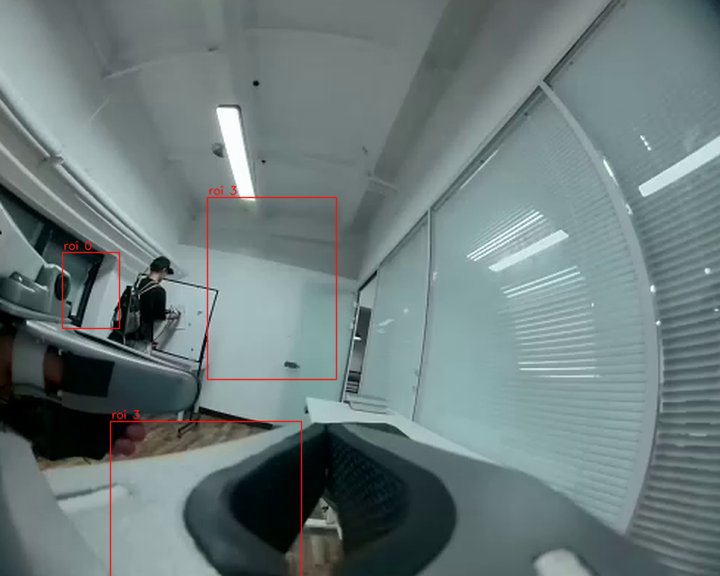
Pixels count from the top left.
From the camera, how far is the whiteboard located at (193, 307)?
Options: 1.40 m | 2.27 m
2.27 m
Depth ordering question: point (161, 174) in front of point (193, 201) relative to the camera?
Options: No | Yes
Yes
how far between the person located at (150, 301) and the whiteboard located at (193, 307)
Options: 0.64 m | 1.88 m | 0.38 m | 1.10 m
0.64 m
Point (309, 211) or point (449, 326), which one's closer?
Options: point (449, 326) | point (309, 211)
point (449, 326)
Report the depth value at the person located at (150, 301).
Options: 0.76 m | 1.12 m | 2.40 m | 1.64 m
1.64 m
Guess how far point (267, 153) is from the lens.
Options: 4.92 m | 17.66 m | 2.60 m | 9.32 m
2.60 m
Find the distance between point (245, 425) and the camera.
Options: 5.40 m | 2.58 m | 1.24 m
2.58 m
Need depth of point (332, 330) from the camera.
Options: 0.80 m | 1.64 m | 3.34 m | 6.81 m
3.34 m
